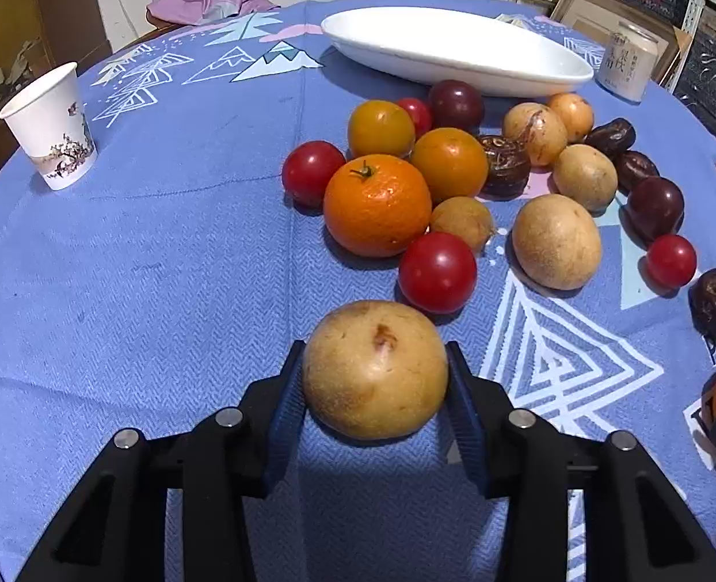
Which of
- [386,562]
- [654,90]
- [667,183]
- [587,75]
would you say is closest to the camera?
[386,562]

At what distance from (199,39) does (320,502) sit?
20.73 inches

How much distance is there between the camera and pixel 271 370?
127 millimetres

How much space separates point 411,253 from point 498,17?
0.557 m

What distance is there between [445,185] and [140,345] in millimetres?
153

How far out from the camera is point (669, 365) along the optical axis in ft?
0.384

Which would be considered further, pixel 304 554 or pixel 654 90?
pixel 654 90

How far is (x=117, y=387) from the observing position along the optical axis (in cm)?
11.9

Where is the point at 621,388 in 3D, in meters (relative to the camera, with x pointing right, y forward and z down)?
(0.110, 0.115, 0.044)

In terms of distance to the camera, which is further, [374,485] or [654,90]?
[654,90]

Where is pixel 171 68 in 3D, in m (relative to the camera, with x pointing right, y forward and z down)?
(-0.224, 0.311, -0.254)

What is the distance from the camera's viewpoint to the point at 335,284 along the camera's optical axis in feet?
0.486

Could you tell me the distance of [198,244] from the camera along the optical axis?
0.532 feet

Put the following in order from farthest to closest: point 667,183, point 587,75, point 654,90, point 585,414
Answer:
point 654,90, point 587,75, point 667,183, point 585,414

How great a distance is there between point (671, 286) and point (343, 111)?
0.236 metres

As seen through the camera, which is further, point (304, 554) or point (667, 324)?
point (667, 324)

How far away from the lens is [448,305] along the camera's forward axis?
128 mm

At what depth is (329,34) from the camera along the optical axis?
0.726 feet

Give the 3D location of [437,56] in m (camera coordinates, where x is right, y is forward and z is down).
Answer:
(0.048, 0.180, -0.144)

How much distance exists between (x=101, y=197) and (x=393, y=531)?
0.248 m

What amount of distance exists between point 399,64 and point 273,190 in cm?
12.3

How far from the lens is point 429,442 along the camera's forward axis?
11.2 cm

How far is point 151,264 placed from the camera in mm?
155
